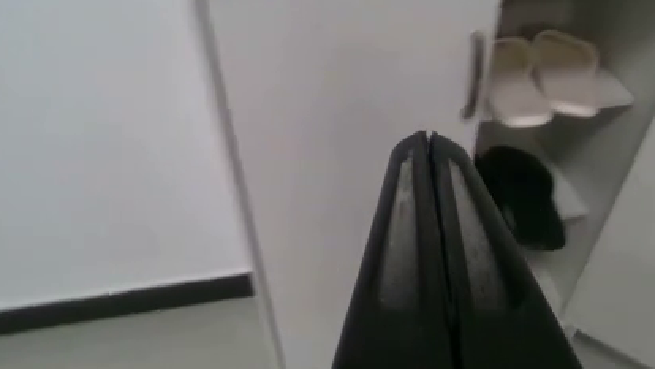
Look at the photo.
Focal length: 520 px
Of pixel (x=59, y=361) and the closed door located at (x=355, y=133), the shallower in depth is the closed door located at (x=355, y=133).
The 3D distance between the cream slippers located at (x=546, y=75) and the closed door located at (x=355, y=133) comes to 27.6 cm.
Along the camera's viewing axis, the cream slippers located at (x=546, y=75) is 57.8 cm out.
Pixel (x=79, y=157) sits 75.5 cm from the camera.
In this photo, of pixel (x=315, y=312) and pixel (x=211, y=236), the more distant one is pixel (x=211, y=236).
